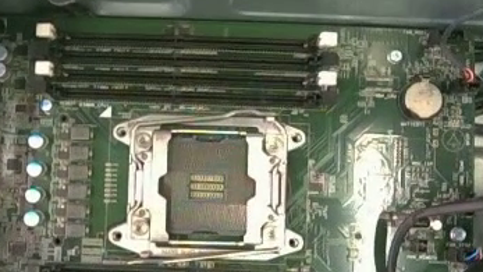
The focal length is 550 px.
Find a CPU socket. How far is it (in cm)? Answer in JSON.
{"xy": [206, 175], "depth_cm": 29.4}
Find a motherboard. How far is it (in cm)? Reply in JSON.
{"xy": [148, 195], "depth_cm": 29.0}
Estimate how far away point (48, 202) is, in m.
0.30
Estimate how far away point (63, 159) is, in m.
0.30
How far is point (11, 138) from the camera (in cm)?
30.1
